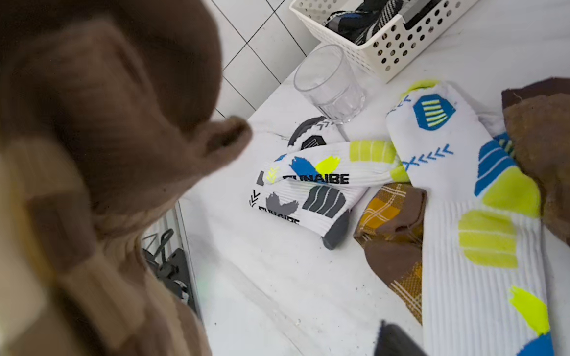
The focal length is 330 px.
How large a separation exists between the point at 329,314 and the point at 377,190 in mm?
153

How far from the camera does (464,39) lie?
18.65 inches

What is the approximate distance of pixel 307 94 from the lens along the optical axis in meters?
0.49

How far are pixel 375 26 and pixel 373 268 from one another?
334 mm

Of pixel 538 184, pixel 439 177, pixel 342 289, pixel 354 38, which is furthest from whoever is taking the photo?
pixel 354 38

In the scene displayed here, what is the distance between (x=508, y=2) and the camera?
464mm

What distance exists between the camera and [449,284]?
316mm

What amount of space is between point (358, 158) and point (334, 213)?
7.2 centimetres

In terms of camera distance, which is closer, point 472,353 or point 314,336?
point 472,353

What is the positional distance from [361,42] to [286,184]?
242 millimetres

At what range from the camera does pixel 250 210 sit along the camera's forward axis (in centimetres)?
56.3

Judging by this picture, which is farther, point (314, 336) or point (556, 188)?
point (314, 336)

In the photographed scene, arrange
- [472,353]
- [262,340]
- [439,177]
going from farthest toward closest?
1. [262,340]
2. [439,177]
3. [472,353]

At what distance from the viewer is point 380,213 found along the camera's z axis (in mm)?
390

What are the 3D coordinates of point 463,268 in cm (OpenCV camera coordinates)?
(15.6, 7.4, 31.8)

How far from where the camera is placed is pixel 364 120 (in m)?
0.51

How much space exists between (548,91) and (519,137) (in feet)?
0.17

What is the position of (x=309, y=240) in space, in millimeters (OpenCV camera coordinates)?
(30, 78, 459)

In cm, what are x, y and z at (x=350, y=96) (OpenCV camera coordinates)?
(9.5, -11.4, 49.9)

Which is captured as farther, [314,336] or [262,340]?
[262,340]

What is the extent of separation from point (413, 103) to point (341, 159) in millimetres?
109

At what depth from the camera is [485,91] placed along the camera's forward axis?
0.42m

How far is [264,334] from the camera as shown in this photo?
0.43 meters
